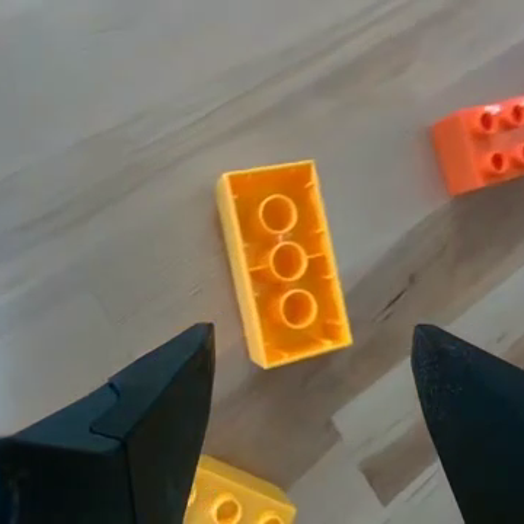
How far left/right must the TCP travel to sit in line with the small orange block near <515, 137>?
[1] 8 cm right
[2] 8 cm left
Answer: [1]
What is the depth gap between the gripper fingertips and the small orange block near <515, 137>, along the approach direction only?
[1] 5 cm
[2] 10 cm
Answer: [2]
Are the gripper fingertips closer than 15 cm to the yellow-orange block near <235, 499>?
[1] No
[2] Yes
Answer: [2]
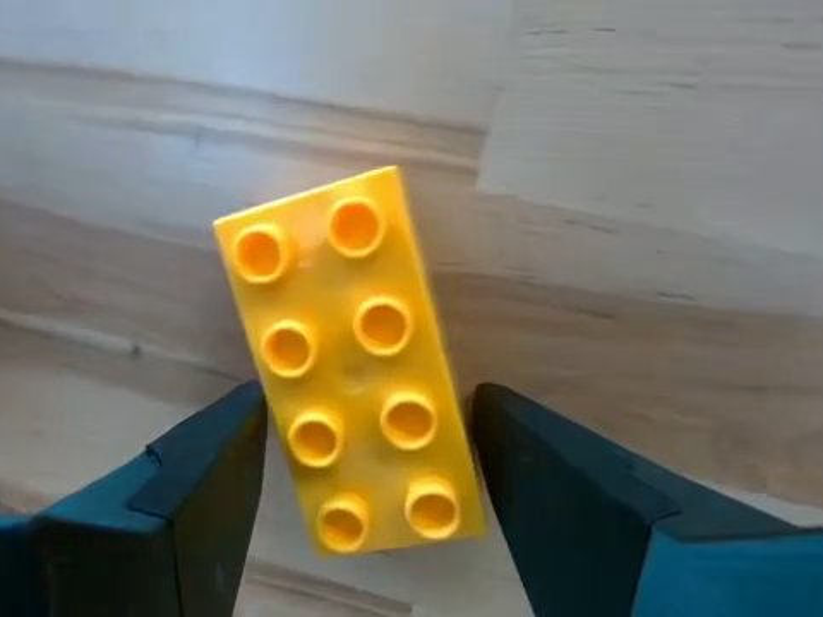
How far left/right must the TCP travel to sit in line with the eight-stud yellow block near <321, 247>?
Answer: 1 cm left
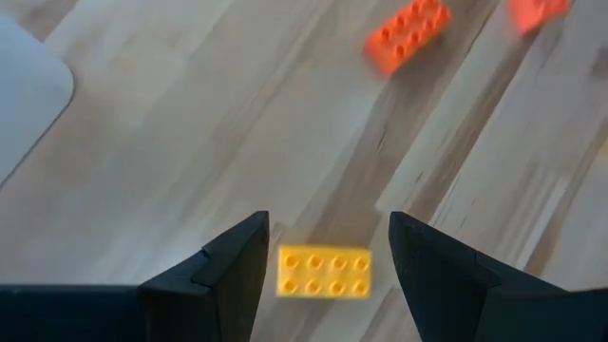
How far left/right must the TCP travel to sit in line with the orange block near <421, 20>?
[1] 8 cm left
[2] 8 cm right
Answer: [2]
